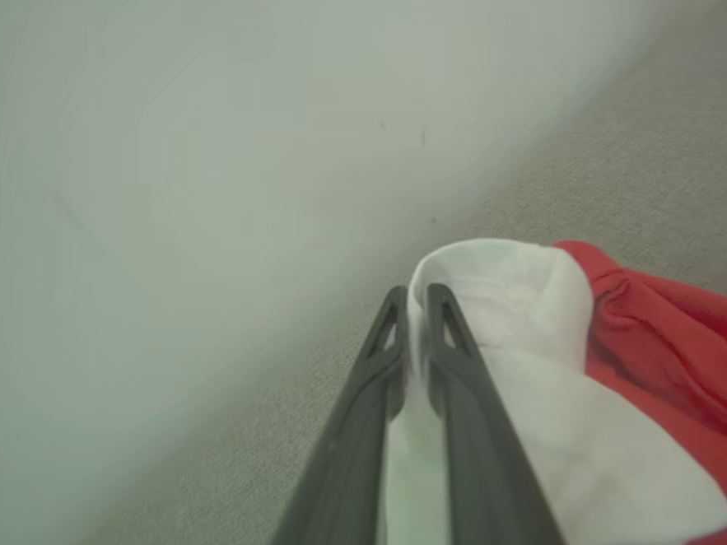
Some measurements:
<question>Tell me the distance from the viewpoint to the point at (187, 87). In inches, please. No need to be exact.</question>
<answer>12 in.</answer>
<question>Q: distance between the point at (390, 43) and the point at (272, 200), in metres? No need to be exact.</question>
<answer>0.17 m.</answer>
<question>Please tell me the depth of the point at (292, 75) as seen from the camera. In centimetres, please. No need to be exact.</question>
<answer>33 cm.</answer>
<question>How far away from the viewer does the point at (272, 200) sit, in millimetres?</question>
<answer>366 mm.</answer>
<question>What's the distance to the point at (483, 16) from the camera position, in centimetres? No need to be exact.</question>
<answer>37 cm.</answer>
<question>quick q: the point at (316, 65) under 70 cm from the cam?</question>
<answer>Yep.</answer>
